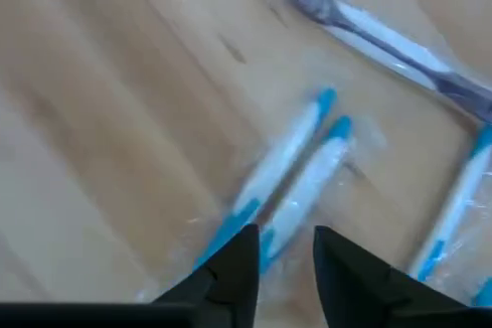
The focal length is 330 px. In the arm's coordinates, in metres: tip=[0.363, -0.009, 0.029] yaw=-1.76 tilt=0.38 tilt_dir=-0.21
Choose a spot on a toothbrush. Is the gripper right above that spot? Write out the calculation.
Toothbrush: pixel (264, 180)
Spot straight below the gripper: (278, 224)
Offset right in the picture ≈ -0.007 m
Offset up in the picture ≈ 0.020 m
Picture right, in the arm's axes = (cos(yaw), sin(yaw)) = (cos(-1.76), sin(-1.76)) = (-0.188, -0.982)
Picture up, in the arm's axes = (-sin(yaw), cos(yaw)) = (0.982, -0.188)
Move = offset right × picture right + offset up × picture up = -0.007 × (-0.188, -0.982) + 0.020 × (0.982, -0.188) = (0.021, 0.003) m
New position = tip + move = (0.363, -0.009) + (0.021, 0.003) = (0.384, -0.006) m
Distance to move = √(0.021² + 0.003²) = 0.021 m
Lined up (within 0.02 m)? 0.021 ≥ 0.02, so no
